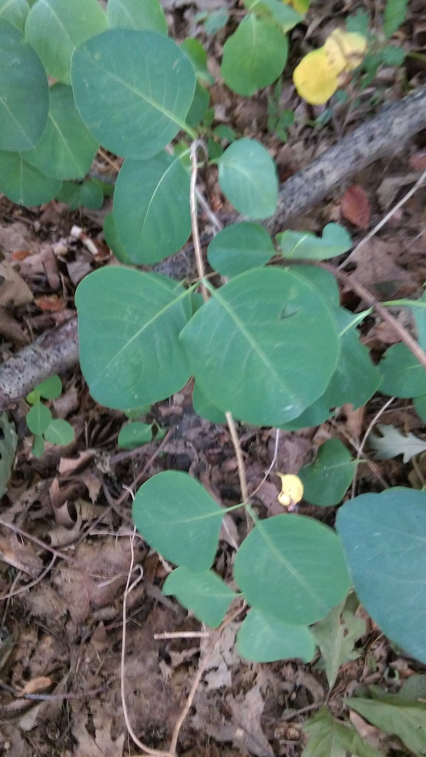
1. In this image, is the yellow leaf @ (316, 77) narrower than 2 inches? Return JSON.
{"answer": true}
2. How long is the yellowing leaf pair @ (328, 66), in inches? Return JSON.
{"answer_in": 1.9}
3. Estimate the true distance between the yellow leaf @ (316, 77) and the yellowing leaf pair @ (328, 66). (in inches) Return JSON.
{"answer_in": 0.3}
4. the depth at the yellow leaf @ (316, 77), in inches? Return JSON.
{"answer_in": 11.5}
